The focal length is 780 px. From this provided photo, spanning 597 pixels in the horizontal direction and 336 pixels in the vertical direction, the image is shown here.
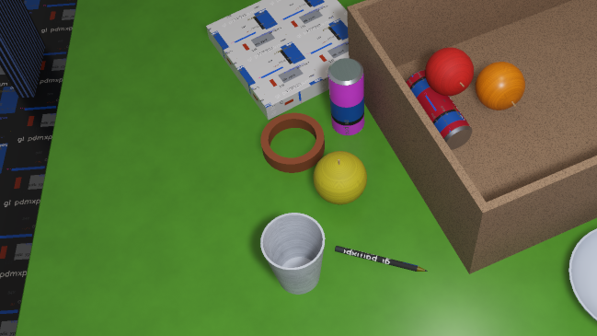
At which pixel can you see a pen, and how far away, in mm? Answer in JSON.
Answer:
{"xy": [379, 259], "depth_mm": 1112}

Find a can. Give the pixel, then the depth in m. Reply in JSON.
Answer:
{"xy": [347, 96], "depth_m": 1.161}

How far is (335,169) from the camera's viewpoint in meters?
1.126

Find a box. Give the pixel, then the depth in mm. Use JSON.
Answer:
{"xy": [284, 45], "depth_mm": 1324}

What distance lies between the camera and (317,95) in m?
1.300

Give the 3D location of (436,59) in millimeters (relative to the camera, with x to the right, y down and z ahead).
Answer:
(209, -164, 1169)

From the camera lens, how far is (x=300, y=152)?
123.8cm

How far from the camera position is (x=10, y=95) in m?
2.468

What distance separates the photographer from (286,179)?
1.211m

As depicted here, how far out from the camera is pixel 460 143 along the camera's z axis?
1.201m

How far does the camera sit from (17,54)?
2341 mm

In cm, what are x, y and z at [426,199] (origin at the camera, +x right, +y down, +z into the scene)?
(19.1, 4.7, 115.6)

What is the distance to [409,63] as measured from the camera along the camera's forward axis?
4.326ft
